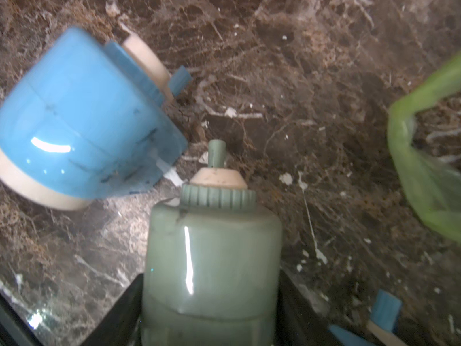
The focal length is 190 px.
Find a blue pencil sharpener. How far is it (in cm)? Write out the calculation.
Location: (87, 139)
Endpoints: (36, 202), (151, 50)
Apparent span = sqrt((151 - 36)^2 + (202 - 50)^2) = 191 px
Real span ≈ 8.1 cm
Distance = focal length * real span / apparent span = 190 * 8.1 / 191 = 8.1 cm
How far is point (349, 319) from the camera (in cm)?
13.5
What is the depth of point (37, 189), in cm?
8.0
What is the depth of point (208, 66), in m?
0.158
